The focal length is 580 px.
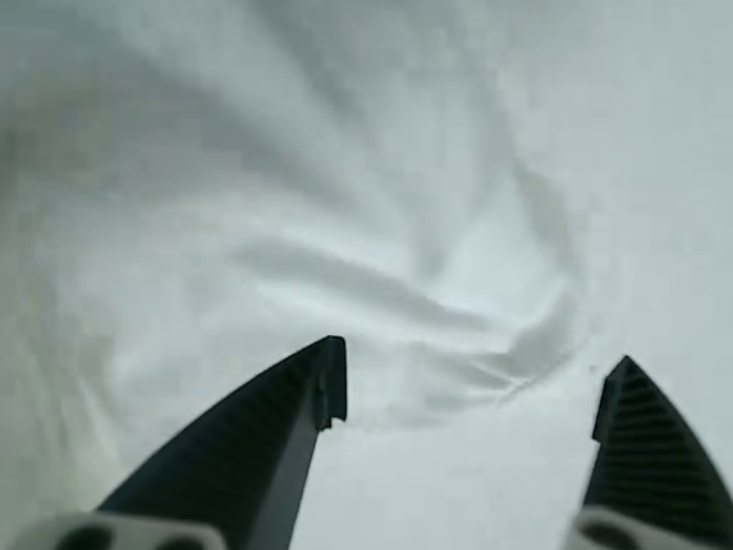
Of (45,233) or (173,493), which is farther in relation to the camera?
(45,233)

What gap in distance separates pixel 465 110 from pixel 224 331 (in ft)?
0.364

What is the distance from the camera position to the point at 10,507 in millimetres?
233

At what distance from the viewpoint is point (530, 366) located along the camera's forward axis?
21.8 cm

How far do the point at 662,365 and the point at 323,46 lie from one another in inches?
6.55

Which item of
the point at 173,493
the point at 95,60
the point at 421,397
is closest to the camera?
the point at 173,493

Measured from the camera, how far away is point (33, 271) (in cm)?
19.5

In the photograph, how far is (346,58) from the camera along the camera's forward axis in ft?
0.566

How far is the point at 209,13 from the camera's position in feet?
0.548

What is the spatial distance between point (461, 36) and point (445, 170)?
4.0 centimetres

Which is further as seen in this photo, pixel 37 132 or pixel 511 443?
pixel 511 443

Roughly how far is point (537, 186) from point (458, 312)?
5.1 cm

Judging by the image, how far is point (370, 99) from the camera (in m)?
0.177

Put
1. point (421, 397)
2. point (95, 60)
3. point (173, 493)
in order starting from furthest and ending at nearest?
point (421, 397) → point (95, 60) → point (173, 493)

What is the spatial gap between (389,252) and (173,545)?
5.32 inches

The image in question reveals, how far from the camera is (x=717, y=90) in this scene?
0.181 meters

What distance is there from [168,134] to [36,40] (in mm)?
45

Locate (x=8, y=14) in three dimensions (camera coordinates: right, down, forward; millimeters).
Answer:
(-103, -75, 165)

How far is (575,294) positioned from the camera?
0.677 feet

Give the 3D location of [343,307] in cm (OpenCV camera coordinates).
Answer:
(-0.8, 1.1, 20.4)

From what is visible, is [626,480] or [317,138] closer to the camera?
[626,480]

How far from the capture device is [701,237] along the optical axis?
200 mm

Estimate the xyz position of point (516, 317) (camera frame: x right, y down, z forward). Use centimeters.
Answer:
(5.3, 1.5, 20.9)
